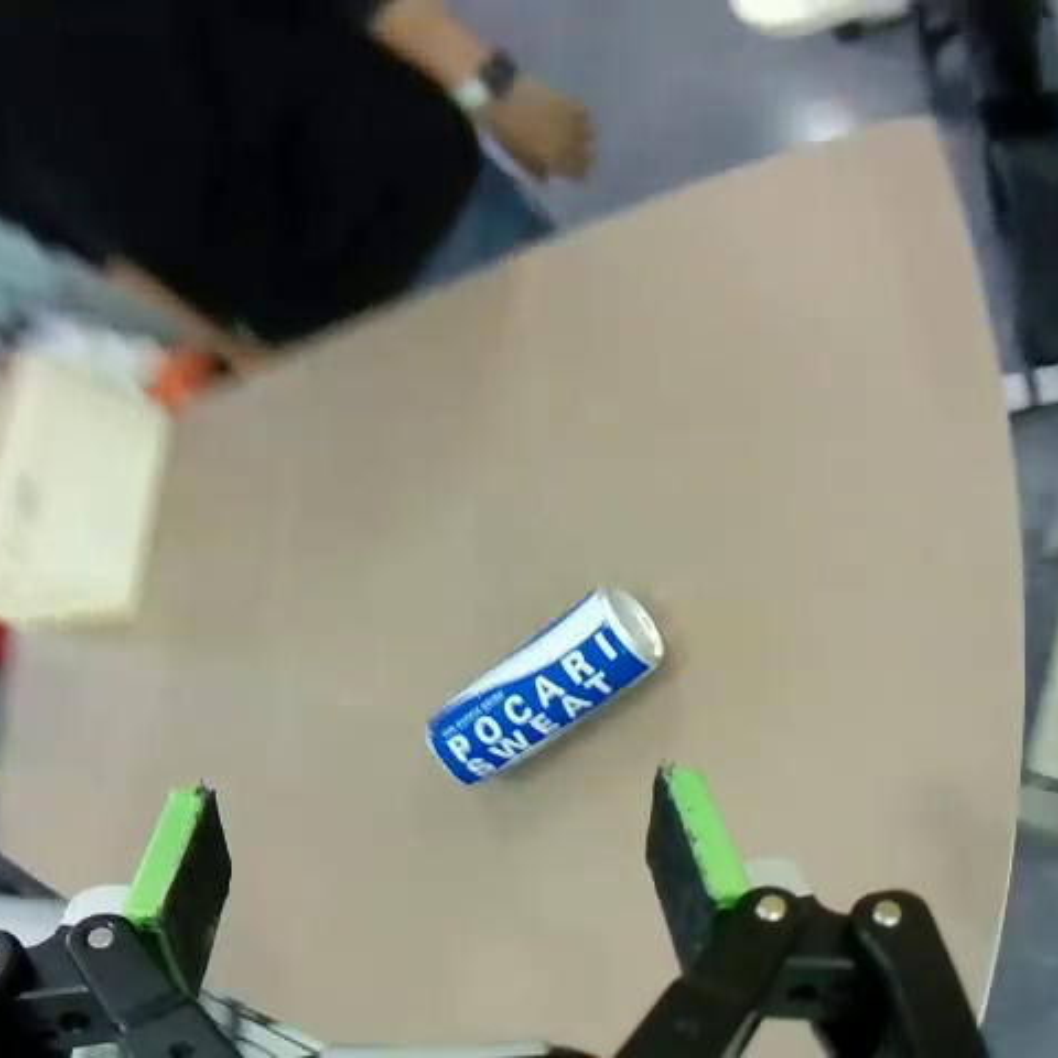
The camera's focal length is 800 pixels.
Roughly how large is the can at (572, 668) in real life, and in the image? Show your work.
Actual span ≈ 13.4 cm
Opposite edges: (445, 764), (646, 613)
Apparent span = sqrt((646 - 445)^2 + (764 - 613)^2) = 251 px
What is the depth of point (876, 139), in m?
0.37
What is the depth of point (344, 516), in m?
0.62
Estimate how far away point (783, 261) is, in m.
0.40
